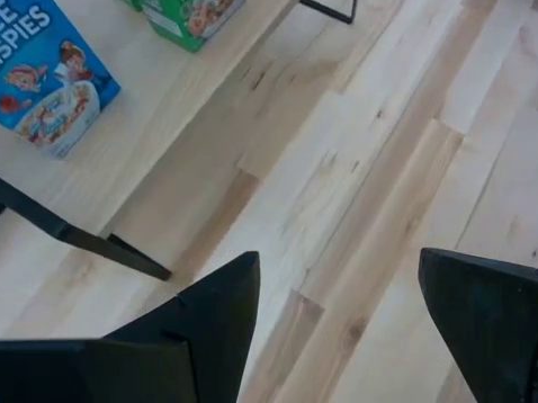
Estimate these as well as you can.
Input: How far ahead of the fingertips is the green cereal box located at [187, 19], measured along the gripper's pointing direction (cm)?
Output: Roughly 19.2 centimetres
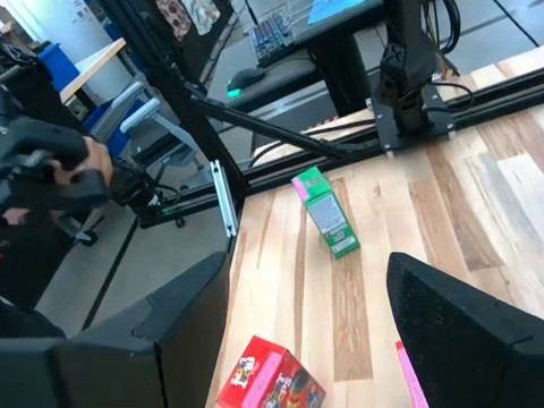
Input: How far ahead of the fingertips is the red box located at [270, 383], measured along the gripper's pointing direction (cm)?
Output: Roughly 16.4 centimetres
